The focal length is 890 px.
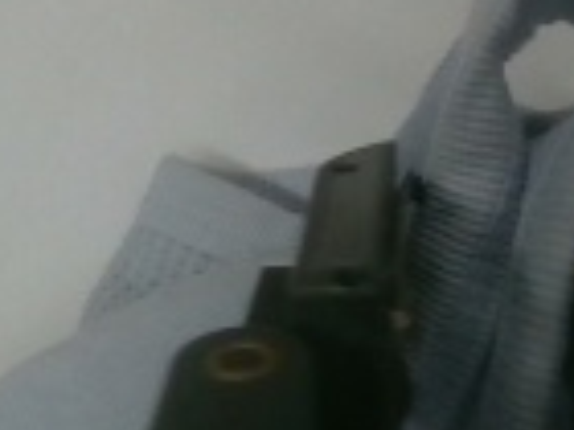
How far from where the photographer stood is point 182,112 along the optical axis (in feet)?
0.621

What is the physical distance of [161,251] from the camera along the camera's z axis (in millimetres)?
172

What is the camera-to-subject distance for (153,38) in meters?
0.198

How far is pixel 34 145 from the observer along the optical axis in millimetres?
196

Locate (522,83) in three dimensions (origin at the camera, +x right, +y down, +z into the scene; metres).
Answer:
(0.047, -0.026, 0.172)

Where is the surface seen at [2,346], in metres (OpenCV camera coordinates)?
(-0.055, 0.025, 0.182)

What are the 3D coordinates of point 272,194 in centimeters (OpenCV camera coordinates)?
(-0.2, -0.4, 17.4)

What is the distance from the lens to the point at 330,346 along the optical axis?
75 mm

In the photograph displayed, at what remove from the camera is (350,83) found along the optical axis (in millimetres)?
181

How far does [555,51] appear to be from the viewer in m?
0.172

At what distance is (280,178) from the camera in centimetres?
17.6

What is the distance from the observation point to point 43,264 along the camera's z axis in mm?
186
